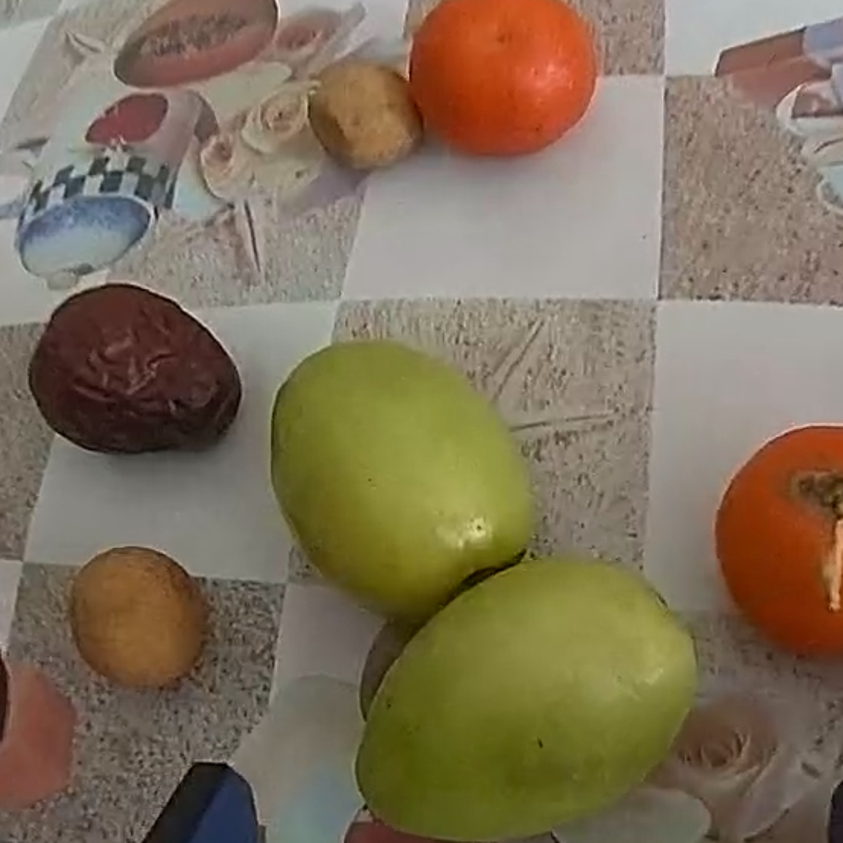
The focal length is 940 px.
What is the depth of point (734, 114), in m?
0.185
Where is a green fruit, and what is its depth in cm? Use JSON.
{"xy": [551, 685], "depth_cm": 12.1}
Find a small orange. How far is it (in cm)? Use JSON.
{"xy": [830, 527], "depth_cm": 12.6}
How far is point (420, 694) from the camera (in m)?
0.125
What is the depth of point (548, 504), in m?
0.166
